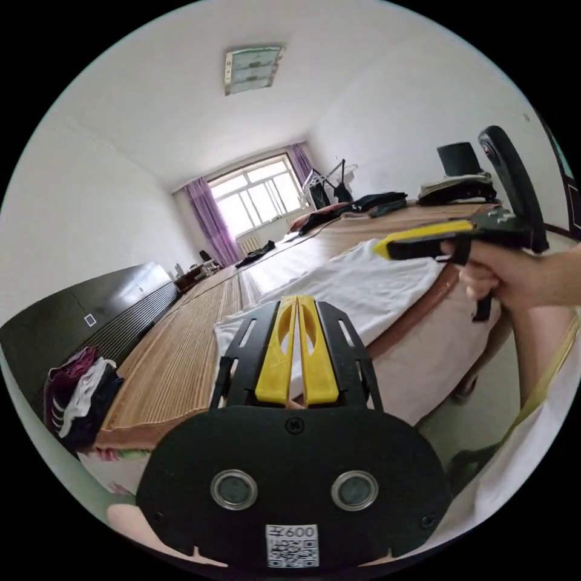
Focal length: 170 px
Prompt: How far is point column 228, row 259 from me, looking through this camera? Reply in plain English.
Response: Point column 228, row 259 appears at a camera distance of 4337 mm.

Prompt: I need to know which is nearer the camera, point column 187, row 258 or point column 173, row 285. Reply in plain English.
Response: Of point column 187, row 258 and point column 173, row 285, nearest the camera position is point column 173, row 285.

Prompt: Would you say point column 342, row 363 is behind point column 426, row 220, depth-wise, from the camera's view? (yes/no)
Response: no

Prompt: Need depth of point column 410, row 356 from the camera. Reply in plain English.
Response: The camera is separated from point column 410, row 356 by 209 mm.

